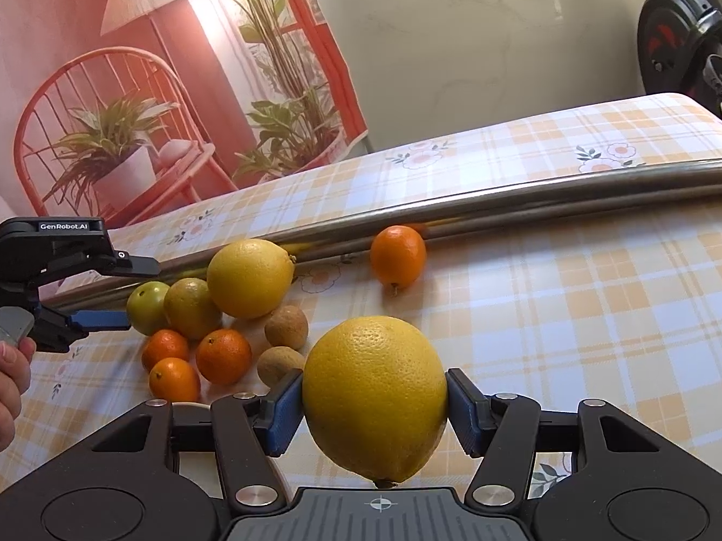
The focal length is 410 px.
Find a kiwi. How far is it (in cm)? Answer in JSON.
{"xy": [287, 323], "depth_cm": 24.4}
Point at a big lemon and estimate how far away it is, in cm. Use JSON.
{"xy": [374, 399], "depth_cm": 10.8}
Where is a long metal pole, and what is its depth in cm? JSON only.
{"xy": [533, 201], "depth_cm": 25.0}
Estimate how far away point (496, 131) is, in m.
0.382
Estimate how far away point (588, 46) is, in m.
1.036
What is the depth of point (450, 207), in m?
0.265
